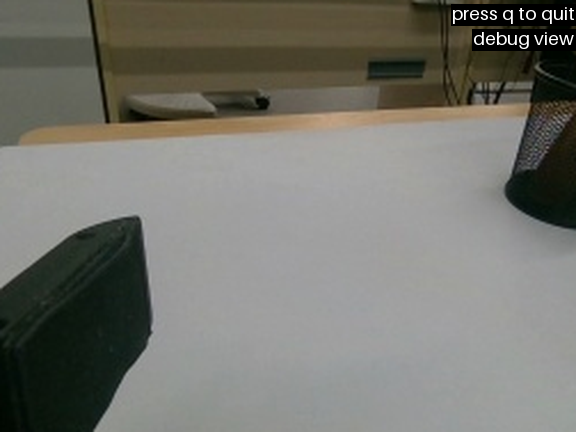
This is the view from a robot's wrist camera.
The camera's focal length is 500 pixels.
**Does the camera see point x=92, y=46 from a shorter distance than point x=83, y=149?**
No

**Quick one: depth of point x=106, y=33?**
Around 1324 mm

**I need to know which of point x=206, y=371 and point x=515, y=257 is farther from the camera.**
Point x=515, y=257

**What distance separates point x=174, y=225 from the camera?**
Around 326 mm

